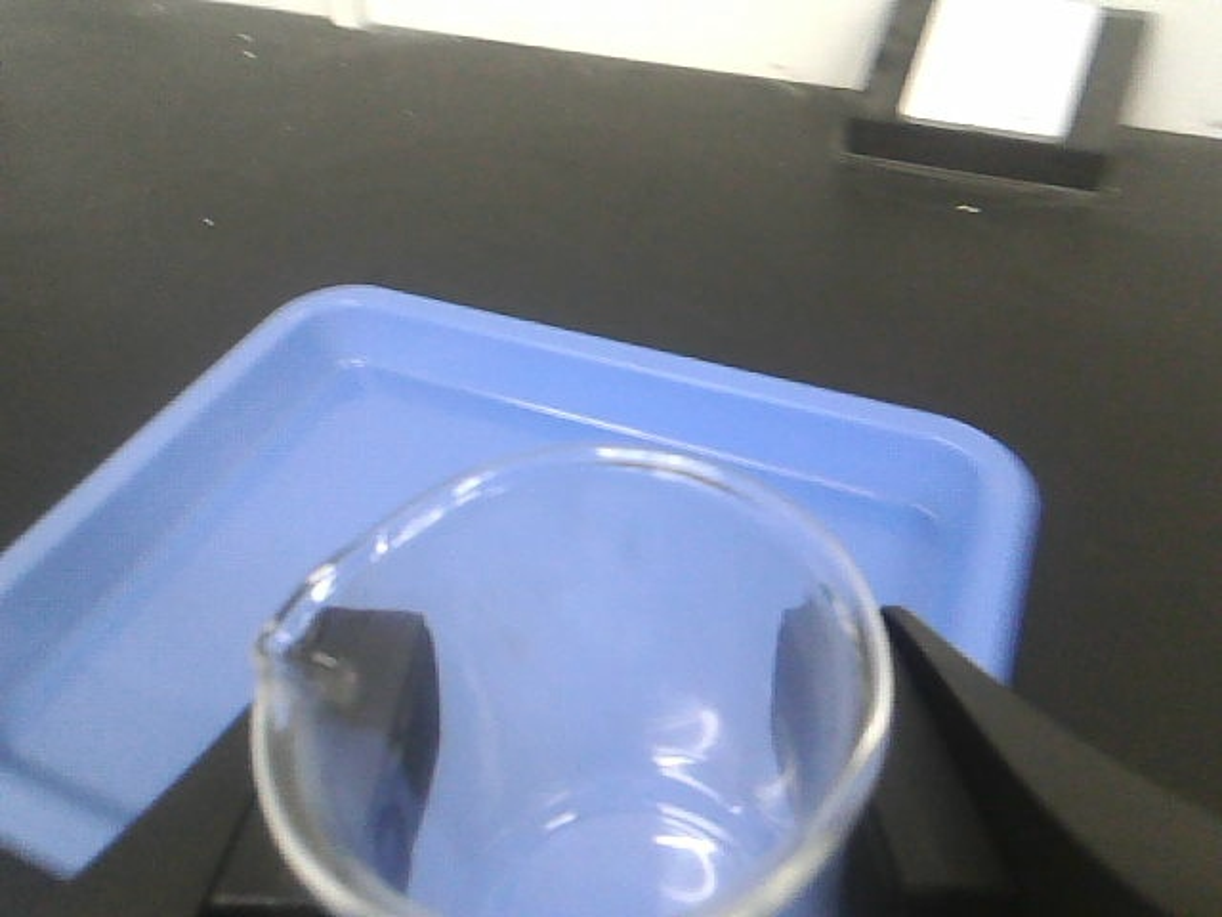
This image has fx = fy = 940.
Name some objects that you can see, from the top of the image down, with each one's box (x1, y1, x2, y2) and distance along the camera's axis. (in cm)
- black frame: [844, 0, 1148, 191]; 56.3 cm
- blue plastic tray: [0, 287, 1037, 875]; 34.6 cm

